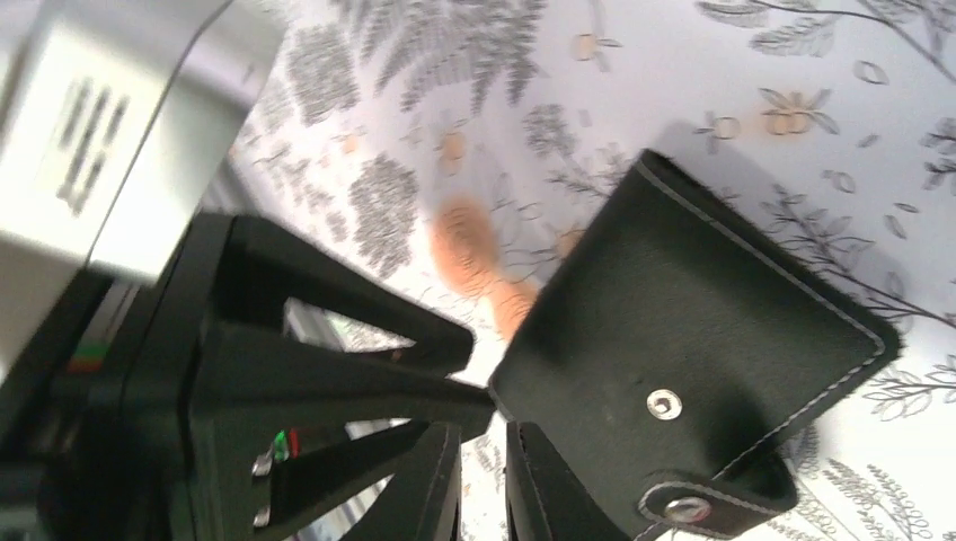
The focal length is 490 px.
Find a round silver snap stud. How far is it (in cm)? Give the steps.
Location: (688, 510)
Edges: (665, 510), (710, 510)
Apparent size = 710 - 665 = 45 px
True size ≈ 1.1 cm
Distance = focal length × true size / apparent size = 490 × 1.1 / 45 = 12.0 cm
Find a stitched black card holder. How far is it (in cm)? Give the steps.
Location: (691, 346)
Edges: (554, 278), (778, 445)
Apparent size = √((778 - 554)² + (445 - 278)²) = 279 px
True size ≈ 7.5 cm
Distance = focal length × true size / apparent size = 490 × 7.5 / 279 = 13.2 cm
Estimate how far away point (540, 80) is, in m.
0.165
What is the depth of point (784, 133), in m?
0.118
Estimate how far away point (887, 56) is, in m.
0.103
